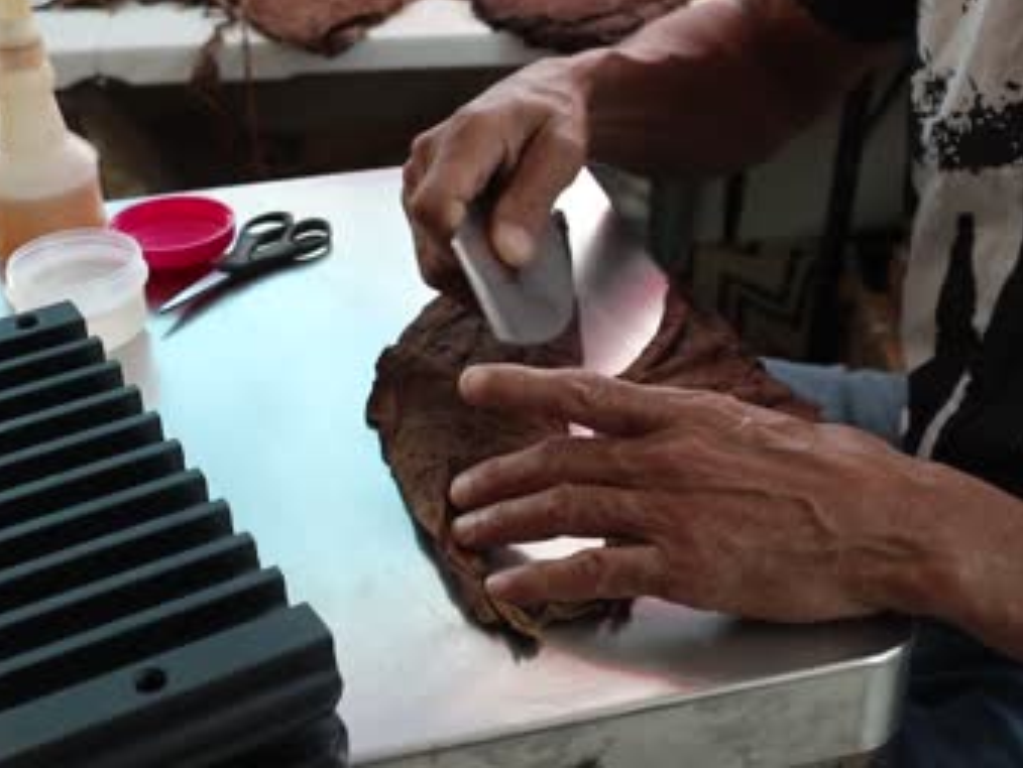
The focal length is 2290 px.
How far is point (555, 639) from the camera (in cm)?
125.9
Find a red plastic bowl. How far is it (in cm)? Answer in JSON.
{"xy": [180, 231], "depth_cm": 158.5}
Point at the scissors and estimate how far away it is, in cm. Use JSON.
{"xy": [261, 252], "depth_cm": 155.5}
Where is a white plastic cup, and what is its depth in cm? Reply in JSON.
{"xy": [83, 279], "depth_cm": 148.7}
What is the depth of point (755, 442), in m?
1.312
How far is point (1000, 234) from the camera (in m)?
1.528
